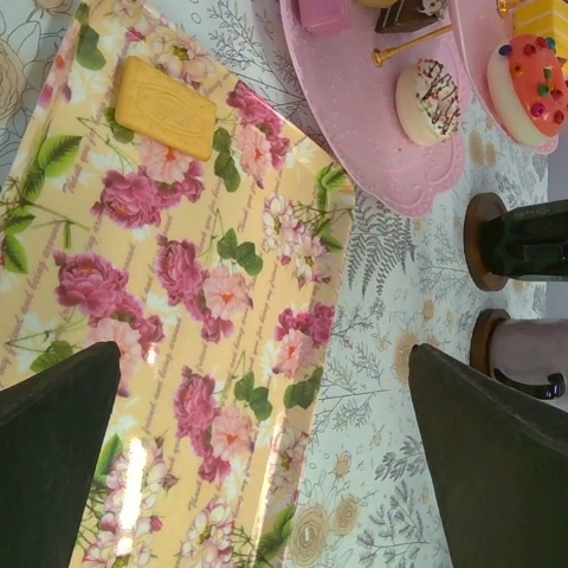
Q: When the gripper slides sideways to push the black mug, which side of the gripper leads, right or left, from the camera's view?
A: right
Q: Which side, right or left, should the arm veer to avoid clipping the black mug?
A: left
